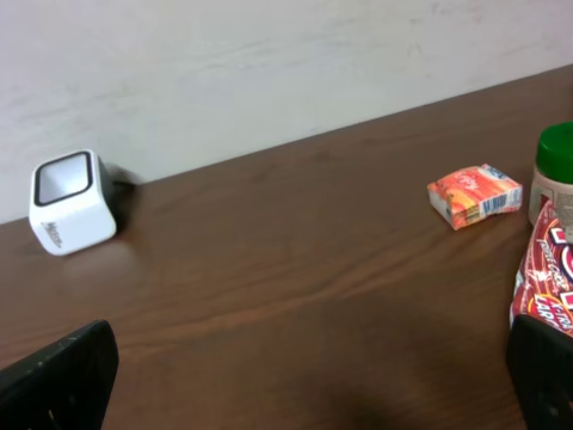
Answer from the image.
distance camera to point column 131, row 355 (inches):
13
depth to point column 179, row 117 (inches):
22
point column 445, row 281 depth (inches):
12
